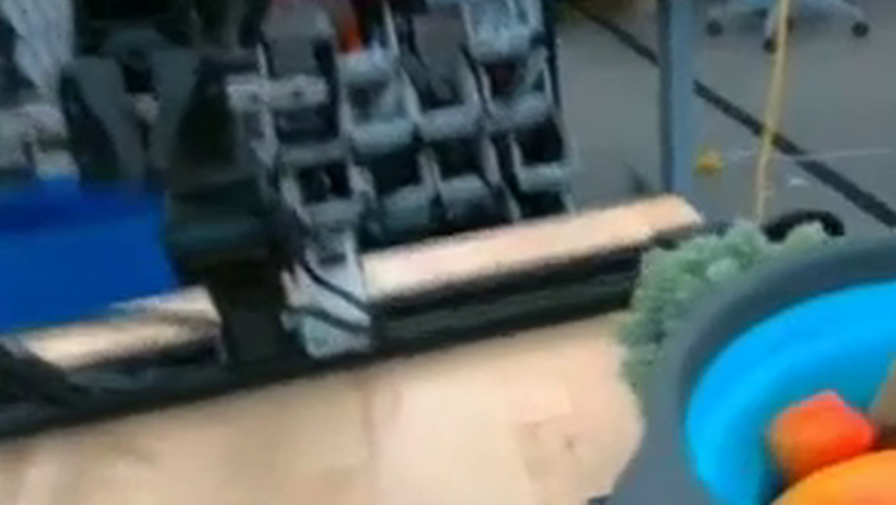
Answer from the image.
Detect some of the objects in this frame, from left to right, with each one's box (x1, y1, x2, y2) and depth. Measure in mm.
1. green broccoli: [618, 214, 841, 398], 517 mm
2. orange carrot piece: [768, 392, 875, 484], 304 mm

